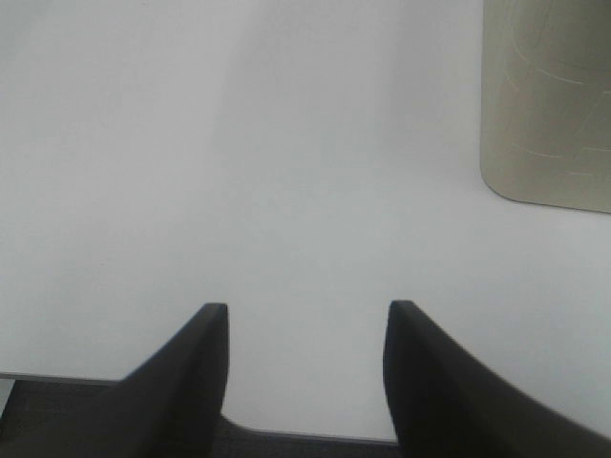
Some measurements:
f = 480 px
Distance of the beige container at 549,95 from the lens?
Roughly 11.1 inches from the viewpoint.

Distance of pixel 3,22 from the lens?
Roughly 21.2 inches from the viewpoint.

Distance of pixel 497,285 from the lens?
Roughly 13.5 inches from the viewpoint.

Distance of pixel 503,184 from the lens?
Roughly 14.5 inches from the viewpoint.

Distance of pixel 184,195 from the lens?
Roughly 15.7 inches from the viewpoint.

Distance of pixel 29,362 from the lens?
Roughly 13.0 inches from the viewpoint.

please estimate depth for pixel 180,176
About 16.0 inches from the camera.

